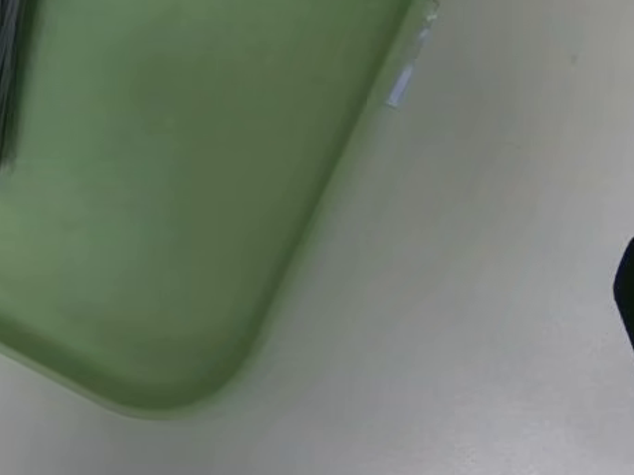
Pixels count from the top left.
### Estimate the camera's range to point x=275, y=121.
about 25.7 cm

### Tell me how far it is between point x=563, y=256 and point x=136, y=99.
about 12.8 cm

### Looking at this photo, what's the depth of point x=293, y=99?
about 25.7 cm

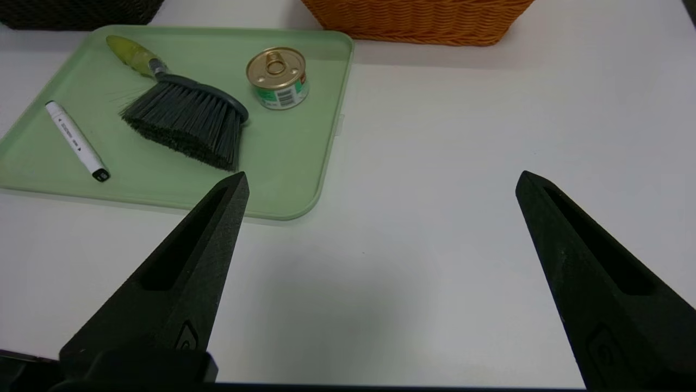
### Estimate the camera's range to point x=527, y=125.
about 36.7 cm

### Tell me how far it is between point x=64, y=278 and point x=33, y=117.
about 23.2 cm

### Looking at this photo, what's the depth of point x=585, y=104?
about 37.6 cm

